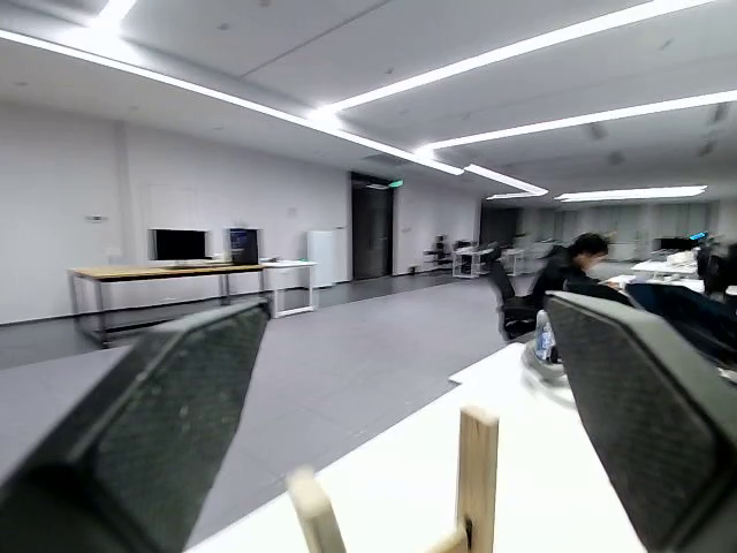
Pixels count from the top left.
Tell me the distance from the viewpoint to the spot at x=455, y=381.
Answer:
82.2 centimetres
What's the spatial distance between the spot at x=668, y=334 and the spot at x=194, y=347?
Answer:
8.8 centimetres
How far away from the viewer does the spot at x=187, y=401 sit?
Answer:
6.3 centimetres
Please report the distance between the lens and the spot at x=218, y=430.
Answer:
7.1 centimetres
